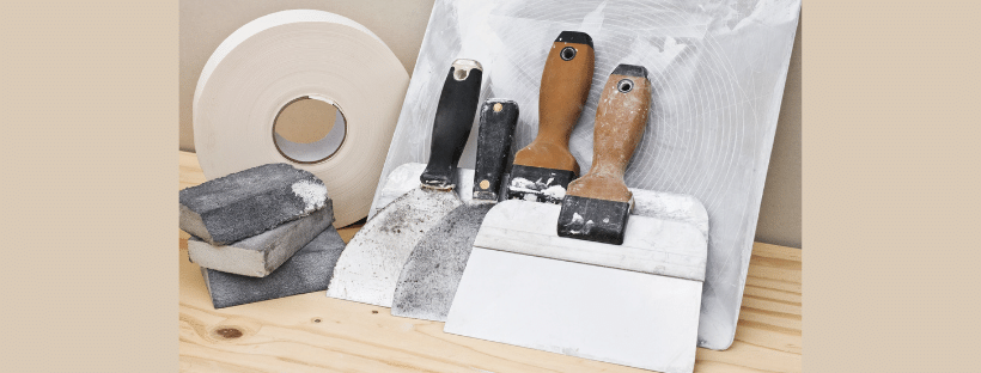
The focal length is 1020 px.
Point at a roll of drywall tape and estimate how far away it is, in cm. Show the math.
Pixel: (291, 79)
Edge pixels: (197, 81), (396, 120)
Apparent span = sqrt((396 - 197)^2 + (120 - 81)^2) = 203 px
Physical span: about 16.8 cm
Depth = focal length * physical span / apparent span = 1020 * 16.8 / 203 = 84.4 cm
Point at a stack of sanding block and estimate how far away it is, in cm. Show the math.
Pixel: (261, 234)
Edge pixels: (181, 228), (343, 242)
Apparent span = sqrt((343 - 181)^2 + (242 - 228)^2) = 163 px
Physical span: about 11.7 cm
Depth = focal length * physical span / apparent span = 1020 * 11.7 / 163 = 73.2 cm
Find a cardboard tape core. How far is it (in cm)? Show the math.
Pixel: (309, 129)
Edge pixels: (273, 142), (343, 117)
Apparent span = sqrt((343 - 273)^2 + (142 - 117)^2) = 74 px
Physical span: about 7.4 cm
Depth = focal length * physical span / apparent span = 1020 * 7.4 / 74 = 102.0 cm
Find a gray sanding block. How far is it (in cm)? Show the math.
Pixel: (249, 202)
Edge pixels: (181, 219), (326, 187)
Apparent span = sqrt((326 - 181)^2 + (219 - 187)^2) = 148 px
Physical span: about 10.7 cm
Depth = focal length * physical span / apparent span = 1020 * 10.7 / 148 = 73.7 cm
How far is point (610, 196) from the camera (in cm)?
70.4
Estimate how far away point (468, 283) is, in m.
0.70
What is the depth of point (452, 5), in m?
0.87
